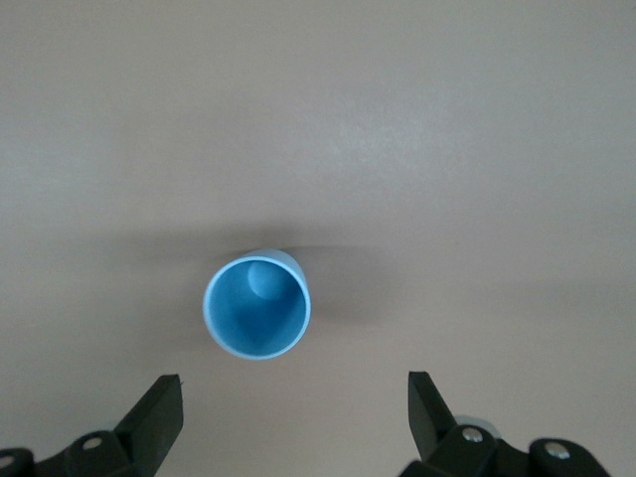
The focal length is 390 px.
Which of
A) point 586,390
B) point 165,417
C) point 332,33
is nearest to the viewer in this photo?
point 165,417

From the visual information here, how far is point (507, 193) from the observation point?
0.362 metres

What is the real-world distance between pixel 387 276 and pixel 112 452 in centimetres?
30.0

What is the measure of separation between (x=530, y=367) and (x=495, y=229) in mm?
148

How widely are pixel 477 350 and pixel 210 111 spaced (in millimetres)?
347

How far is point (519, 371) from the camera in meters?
0.387

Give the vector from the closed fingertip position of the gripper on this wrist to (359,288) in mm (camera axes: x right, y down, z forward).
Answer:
(49, -12, 212)

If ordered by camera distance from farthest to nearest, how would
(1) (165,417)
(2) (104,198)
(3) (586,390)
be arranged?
(3) (586,390) → (2) (104,198) → (1) (165,417)

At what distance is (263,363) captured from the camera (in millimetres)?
387

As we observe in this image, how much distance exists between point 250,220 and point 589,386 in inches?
15.02

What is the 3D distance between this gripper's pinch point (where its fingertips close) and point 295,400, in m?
0.252

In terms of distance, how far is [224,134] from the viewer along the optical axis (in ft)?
1.166

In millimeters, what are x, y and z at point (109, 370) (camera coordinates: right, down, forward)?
(-214, 132, 387)

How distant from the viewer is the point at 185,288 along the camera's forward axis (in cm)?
37.7

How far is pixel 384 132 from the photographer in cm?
35.4

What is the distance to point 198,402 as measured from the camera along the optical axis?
0.393 meters

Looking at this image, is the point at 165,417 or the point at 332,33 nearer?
the point at 165,417

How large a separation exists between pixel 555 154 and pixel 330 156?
0.210 m

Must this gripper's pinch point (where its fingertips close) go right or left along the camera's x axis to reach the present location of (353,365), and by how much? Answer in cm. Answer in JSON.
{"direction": "right", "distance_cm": 4.4}

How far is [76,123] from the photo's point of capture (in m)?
0.353

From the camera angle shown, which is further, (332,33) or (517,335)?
(517,335)

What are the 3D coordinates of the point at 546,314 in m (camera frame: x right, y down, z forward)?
(0.224, 0.074, 0.379)

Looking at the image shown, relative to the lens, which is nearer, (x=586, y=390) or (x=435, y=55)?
(x=435, y=55)

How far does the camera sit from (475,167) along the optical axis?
0.358 m

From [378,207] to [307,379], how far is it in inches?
7.34

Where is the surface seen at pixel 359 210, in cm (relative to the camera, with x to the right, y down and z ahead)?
(3.7, -2.8, 36.5)

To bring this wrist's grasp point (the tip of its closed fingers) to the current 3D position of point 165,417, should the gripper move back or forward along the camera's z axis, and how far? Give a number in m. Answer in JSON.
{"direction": "back", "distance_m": 0.031}
